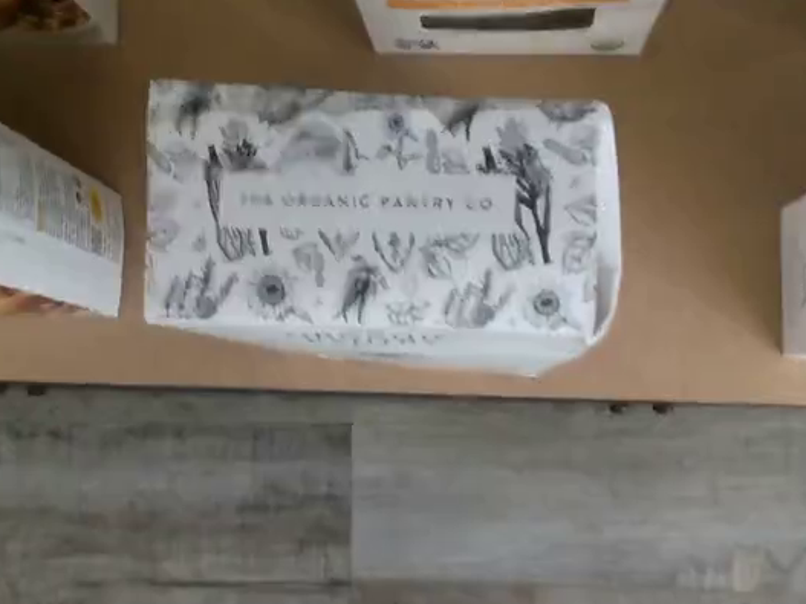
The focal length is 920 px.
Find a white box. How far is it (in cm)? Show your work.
Pixel: (410, 19)
Edge pixels: (364, 19), (656, 19)
Span in pixels = 656 − 364 = 292 px
True span ≈ 11.7 cm
Depth = focal length × true span / span in pixels = 920 × 11.7 / 292 = 36.9 cm
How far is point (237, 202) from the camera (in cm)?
24.0
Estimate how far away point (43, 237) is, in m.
0.351
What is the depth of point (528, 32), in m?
0.387
